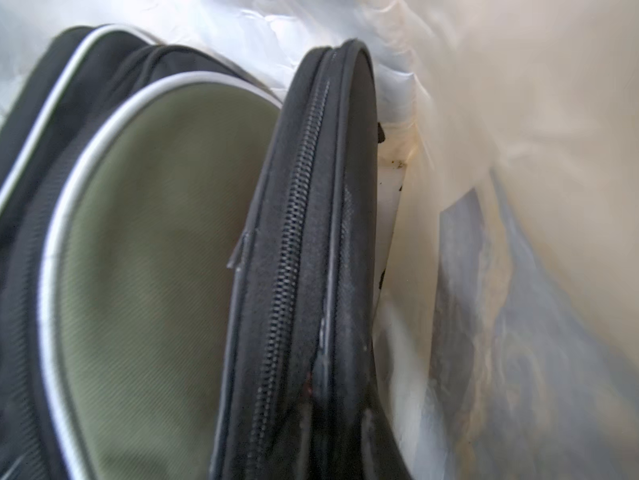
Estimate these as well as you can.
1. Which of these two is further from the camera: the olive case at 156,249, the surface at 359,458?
olive case at 156,249
